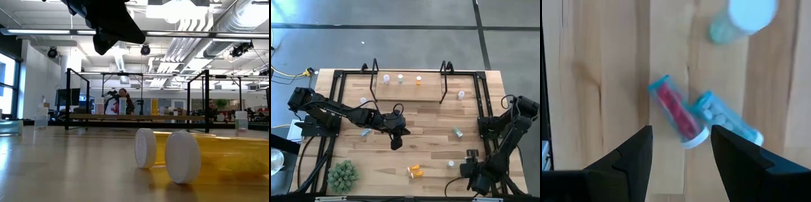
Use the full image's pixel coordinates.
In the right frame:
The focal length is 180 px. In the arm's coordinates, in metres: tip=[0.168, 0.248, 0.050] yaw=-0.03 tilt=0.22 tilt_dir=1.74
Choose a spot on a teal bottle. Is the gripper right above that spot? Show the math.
Teal bottle: at (726, 117)
Where the gripper would land: (682, 115)
Offset right in the picture ≈ 0.040 m
Offset up in the picture ≈ -0.004 m
Picture right, in the arm's axes = (cos(yaw), sin(yaw)) = (cos(-0.03), sin(-0.03)) = (1.000, -0.030)
Picture up, in the arm's axes = (-sin(yaw), cos(yaw)) = (0.030, 1.000)
Move = offset right · picture right + offset up · picture up = 0.040 · (1.000, -0.030) + (-0.004) · (0.030, 1.000) = (0.040, -0.005) m
New position = tip + move = (0.168, 0.248) + (0.040, -0.005) = (0.208, 0.243) m
Length of the move = √(0.040² + (-0.005)²) = 0.040 m
Lined up (within 0.02 m)? 0.040 ≥ 0.02, so no
